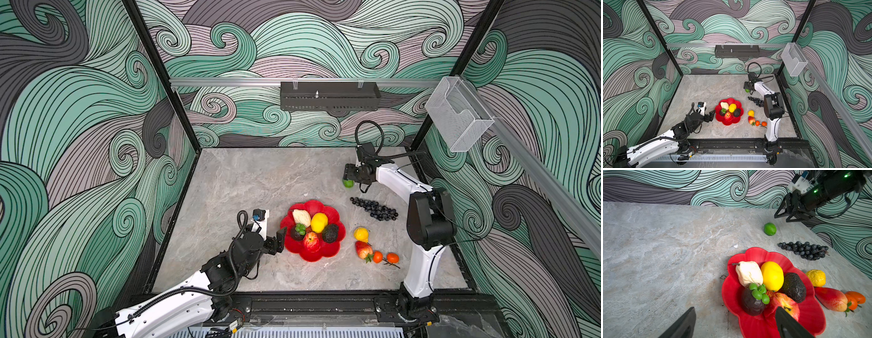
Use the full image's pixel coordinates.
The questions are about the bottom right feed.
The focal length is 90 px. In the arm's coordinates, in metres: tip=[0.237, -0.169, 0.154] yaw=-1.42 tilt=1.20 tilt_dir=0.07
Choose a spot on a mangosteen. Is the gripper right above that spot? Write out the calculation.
Mangosteen: pixel (751, 304)
Spot straight below the gripper: (720, 330)
Gap right in the picture ~ 0.057 m
Gap up in the picture ~ 0.036 m
Picture right, in the arm's axes = (cos(yaw), sin(yaw)) = (cos(-1.42), sin(-1.42)) = (0.150, -0.989)
Picture up, in the arm's axes = (-sin(yaw), cos(yaw)) = (0.989, 0.150)
Move = gap right * picture right + gap up * picture up = 0.057 * (0.150, -0.989) + 0.036 * (0.989, 0.150) = (0.044, -0.051) m
Goal = tip + move = (0.237, -0.169) + (0.044, -0.051) = (0.281, -0.220) m
Distance to move = sqrt(0.044**2 + (-0.051)**2) = 0.067 m
Lined up (within 0.02 m)? 0.067 >= 0.02, so no
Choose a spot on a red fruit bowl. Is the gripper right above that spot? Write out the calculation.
Red fruit bowl: pixel (755, 254)
Spot straight below the gripper: (720, 330)
Gap right in the picture ~ 0.094 m
Gap up in the picture ~ 0.188 m
Picture right, in the arm's axes = (cos(yaw), sin(yaw)) = (cos(-1.42), sin(-1.42)) = (0.150, -0.989)
Picture up, in the arm's axes = (-sin(yaw), cos(yaw)) = (0.989, 0.150)
Move = gap right * picture right + gap up * picture up = 0.094 * (0.150, -0.989) + 0.188 * (0.989, 0.150) = (0.200, -0.065) m
Goal = tip + move = (0.237, -0.169) + (0.200, -0.065) = (0.437, -0.234) m
Distance to move = sqrt(0.200**2 + (-0.065)**2) = 0.210 m
Lined up (within 0.02 m)? 0.210 >= 0.02, so no
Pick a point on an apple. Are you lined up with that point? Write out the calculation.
Apple: pixel (784, 303)
Spot straight below the gripper: (720, 330)
Gap right in the picture ~ 0.125 m
Gap up in the picture ~ 0.038 m
Picture right, in the arm's axes = (cos(yaw), sin(yaw)) = (cos(-1.42), sin(-1.42)) = (0.150, -0.989)
Picture up, in the arm's axes = (-sin(yaw), cos(yaw)) = (0.989, 0.150)
Move = gap right * picture right + gap up * picture up = 0.125 * (0.150, -0.989) + 0.038 * (0.989, 0.150) = (0.056, -0.118) m
Goal = tip + move = (0.237, -0.169) + (0.056, -0.118) = (0.293, -0.287) m
Distance to move = sqrt(0.056**2 + (-0.118)**2) = 0.131 m
Lined up (within 0.02 m)? 0.131 >= 0.02, so no
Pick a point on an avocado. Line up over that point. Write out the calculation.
Avocado: pixel (793, 286)
Spot straight below the gripper: (720, 330)
Gap right in the picture ~ 0.172 m
Gap up in the picture ~ 0.080 m
Picture right, in the arm's axes = (cos(yaw), sin(yaw)) = (cos(-1.42), sin(-1.42)) = (0.150, -0.989)
Picture up, in the arm's axes = (-sin(yaw), cos(yaw)) = (0.989, 0.150)
Move = gap right * picture right + gap up * picture up = 0.172 * (0.150, -0.989) + 0.080 * (0.989, 0.150) = (0.105, -0.158) m
Goal = tip + move = (0.237, -0.169) + (0.105, -0.158) = (0.342, -0.327) m
Distance to move = sqrt(0.105**2 + (-0.158)**2) = 0.190 m
Lined up before the move (within 0.02 m)? 0.190 >= 0.02, so no
